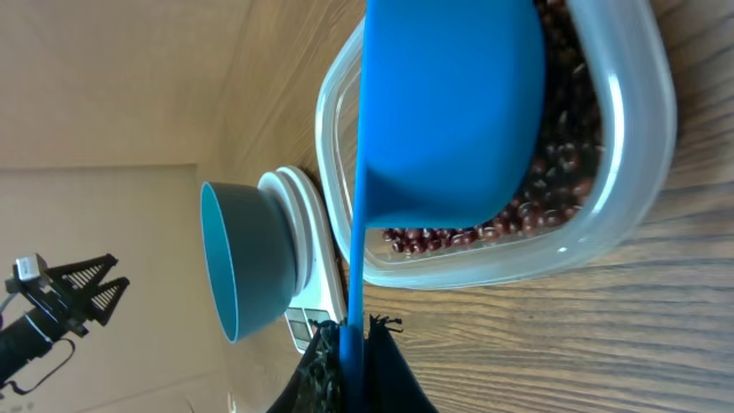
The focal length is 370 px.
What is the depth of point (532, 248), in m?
0.110
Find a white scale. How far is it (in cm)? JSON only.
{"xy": [317, 303], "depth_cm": 38.3}
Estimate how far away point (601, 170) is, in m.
0.089
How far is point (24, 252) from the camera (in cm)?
93.9
